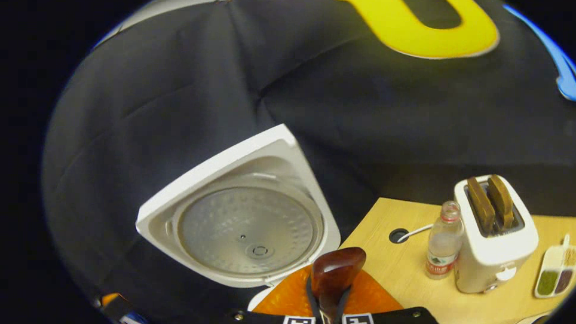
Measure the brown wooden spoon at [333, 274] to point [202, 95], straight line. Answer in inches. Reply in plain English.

The brown wooden spoon at [333, 274] and point [202, 95] sit about 27.7 in from each other.

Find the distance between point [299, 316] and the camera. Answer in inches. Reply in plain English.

The camera's distance to point [299, 316] comes out to 2.3 in.

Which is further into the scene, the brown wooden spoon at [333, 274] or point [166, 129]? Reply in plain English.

Between the brown wooden spoon at [333, 274] and point [166, 129], the greater distance from the camera belongs to point [166, 129].

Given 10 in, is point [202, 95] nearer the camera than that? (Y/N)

N

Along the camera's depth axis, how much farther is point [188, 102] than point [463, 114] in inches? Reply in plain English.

How much farther point [188, 102] is than point [463, 114] from the camera: 13.6 in.

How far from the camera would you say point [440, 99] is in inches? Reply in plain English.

From the look of it, point [440, 99] is 11.4 in from the camera.

